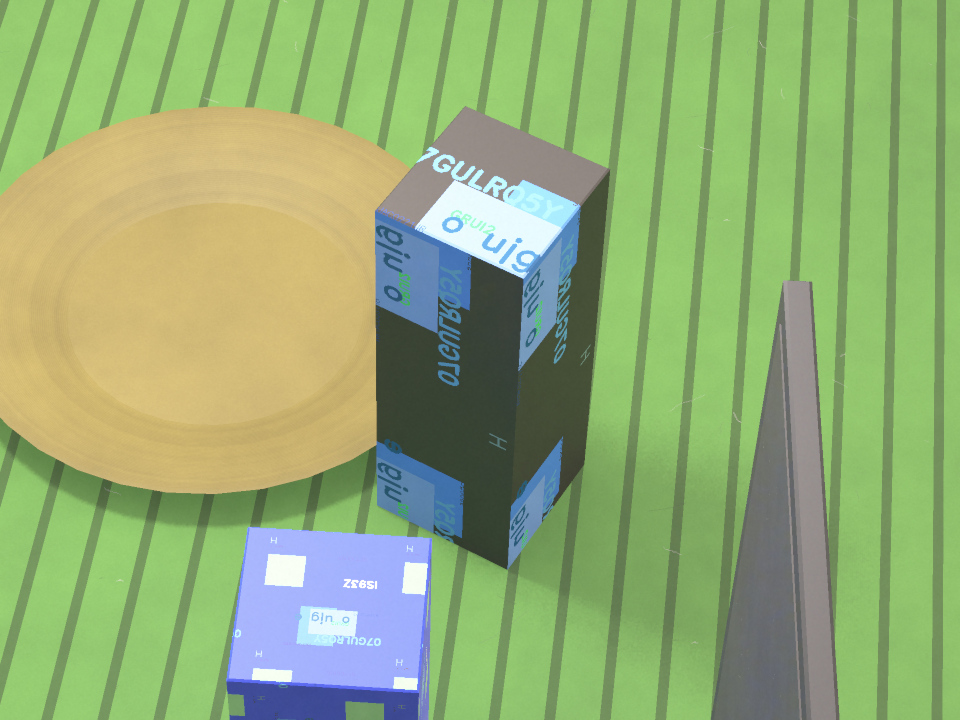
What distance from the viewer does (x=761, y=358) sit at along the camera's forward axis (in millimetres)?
1322

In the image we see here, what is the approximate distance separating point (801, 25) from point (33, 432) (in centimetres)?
48.7

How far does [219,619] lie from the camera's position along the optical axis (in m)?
1.215

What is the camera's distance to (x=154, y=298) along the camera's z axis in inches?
52.41

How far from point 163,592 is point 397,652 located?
10.47 inches

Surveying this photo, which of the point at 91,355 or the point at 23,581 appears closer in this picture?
the point at 23,581

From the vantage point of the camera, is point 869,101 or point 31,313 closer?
point 31,313

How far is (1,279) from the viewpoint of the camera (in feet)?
4.340

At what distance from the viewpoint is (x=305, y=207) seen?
1370 millimetres

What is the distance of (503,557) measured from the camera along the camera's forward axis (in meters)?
1.230

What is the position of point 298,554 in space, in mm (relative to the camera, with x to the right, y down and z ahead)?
(-67, 72, 1010)

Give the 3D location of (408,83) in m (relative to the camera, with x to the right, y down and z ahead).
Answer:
(-0.038, -0.146, 1.438)

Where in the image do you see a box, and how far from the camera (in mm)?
(486, 332), 1122 mm

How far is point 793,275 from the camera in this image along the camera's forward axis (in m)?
1.357

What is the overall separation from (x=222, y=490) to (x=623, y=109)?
332 mm

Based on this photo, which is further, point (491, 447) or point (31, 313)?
point (31, 313)

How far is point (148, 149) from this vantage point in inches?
54.39

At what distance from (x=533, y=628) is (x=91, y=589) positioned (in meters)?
0.199
